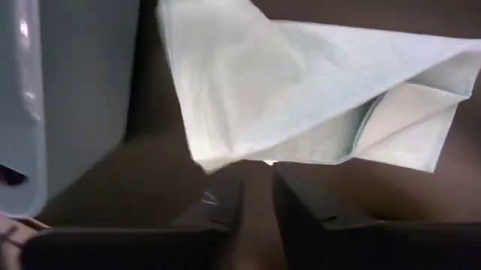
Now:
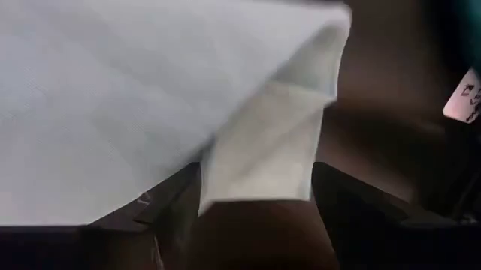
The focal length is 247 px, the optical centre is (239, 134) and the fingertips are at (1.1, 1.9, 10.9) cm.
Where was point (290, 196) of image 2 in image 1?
[416, 167]
